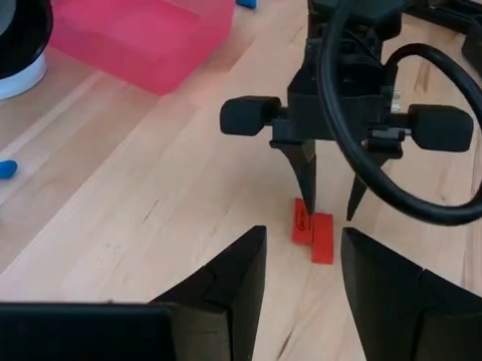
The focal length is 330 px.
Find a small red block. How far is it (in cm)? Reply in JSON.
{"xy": [323, 220], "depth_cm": 32.4}
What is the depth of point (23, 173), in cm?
31.6
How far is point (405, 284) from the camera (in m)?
0.07
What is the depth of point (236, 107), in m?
0.26
